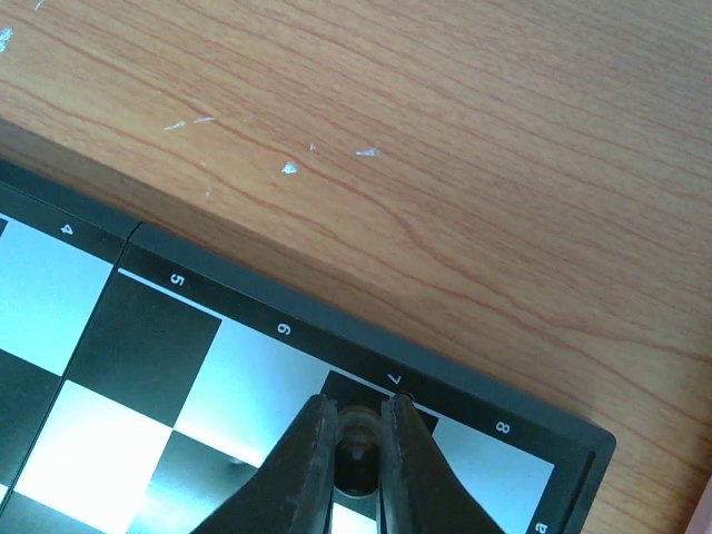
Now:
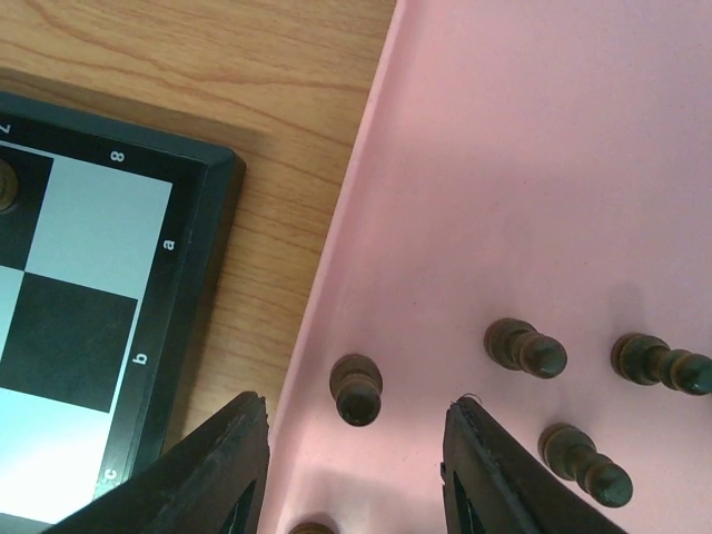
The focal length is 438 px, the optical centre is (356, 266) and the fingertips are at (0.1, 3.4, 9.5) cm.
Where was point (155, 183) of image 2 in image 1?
[536, 461]
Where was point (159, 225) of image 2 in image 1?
[534, 507]
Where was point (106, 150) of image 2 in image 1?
[492, 419]
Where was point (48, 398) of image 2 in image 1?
out of view
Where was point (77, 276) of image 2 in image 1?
out of view
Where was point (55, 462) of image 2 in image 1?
out of view
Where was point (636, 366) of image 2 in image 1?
out of view
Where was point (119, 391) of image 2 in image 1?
out of view
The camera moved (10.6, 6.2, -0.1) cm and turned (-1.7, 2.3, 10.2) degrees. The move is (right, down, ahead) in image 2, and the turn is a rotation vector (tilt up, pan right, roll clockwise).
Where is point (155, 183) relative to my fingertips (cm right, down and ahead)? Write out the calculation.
In image 1: (536, 461)
Lens distortion: small
Corrected for the turn = (536, 461) rotated by (1.7, -2.3, -10.2) degrees = (543, 410)
Disparity in x = 543 - 155 = 388 px
Pixels from centre = 543 - 356 = 187 px
Depth = (focal length * move right - pixels from centre * move ahead) / disparity = (438 * 10.6 - 187 * (-0.1)) / 388 = (4642.8 - (-18.7)) / 388 = 4661.5 / 388 = 12.0 cm
Right of the camera = (x - centre x) * depth / focal length = (155 - 356) * 12.0 / 438 = -5.5 cm
Down from the camera = (y - centre y) * depth / focal length = (183 - 266) * 12.0 / 438 = -2.3 cm
From the fingertips = (right, down, depth) - fingertips = (-5.5, -2.3, 12.0) - (0.1, 3.4, 9.5) = (-5.6, -5.7, 2.5) cm
Between the fingers? no
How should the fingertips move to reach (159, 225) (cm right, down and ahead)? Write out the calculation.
In image 1: (534, 507)
Lens distortion: small
Corrected for the turn = (534, 507) rotated by (1.7, -2.3, -10.2) degrees = (549, 454)
Disparity in x = 549 - 159 = 390 px
Pixels from centre = 549 - 356 = 193 px
Depth = (focal length * move right - pixels from centre * move ahead) / disparity = (438 * 10.6 - 193 * (-0.1)) / 390 = (4642.8 - (-19.3)) / 390 = 4662.1 / 390 = 12.0 cm
Right of the camera = (x - centre x) * depth / focal length = (159 - 356) * 12.0 / 438 = -5.4 cm
Down from the camera = (y - centre y) * depth / focal length = (225 - 266) * 12.0 / 438 = -1.1 cm
From the fingertips = (right, down, depth) - fingertips = (-5.4, -1.1, 12.0) - (0.1, 3.4, 9.5) = (-5.5, -4.5, 2.5) cm
Between the fingers? no
